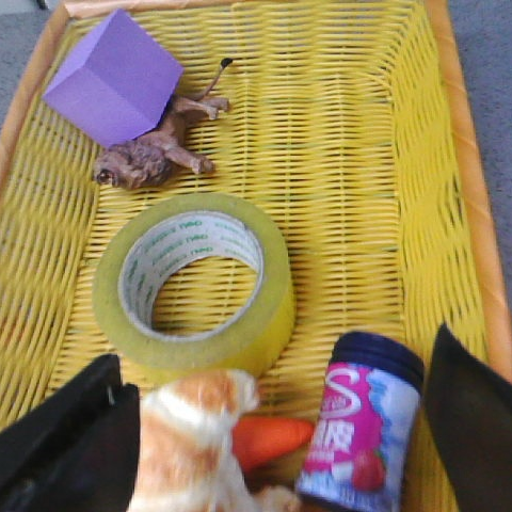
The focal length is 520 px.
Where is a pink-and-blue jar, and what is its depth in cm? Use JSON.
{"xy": [367, 427], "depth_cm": 24.0}
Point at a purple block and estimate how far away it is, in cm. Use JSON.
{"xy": [113, 76], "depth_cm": 33.8}
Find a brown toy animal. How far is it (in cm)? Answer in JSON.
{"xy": [154, 156], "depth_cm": 35.3}
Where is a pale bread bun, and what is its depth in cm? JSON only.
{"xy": [190, 437], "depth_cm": 21.4}
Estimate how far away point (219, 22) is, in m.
0.384
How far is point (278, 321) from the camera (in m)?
0.277
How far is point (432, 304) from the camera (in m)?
0.289
